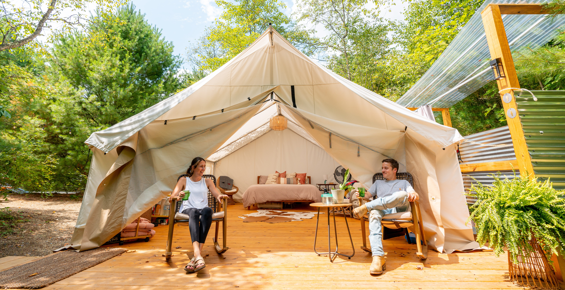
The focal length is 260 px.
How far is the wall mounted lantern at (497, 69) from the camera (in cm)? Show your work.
Edges: (494, 59), (500, 79)
True size ≈ 17.8 cm
Size in pixels = sqrt((500 - 494)^2 + (79 - 59)^2) = 21 px
Depth = focal length * true size / size in pixels = 260 * 17.8 / 21 = 220.4 cm
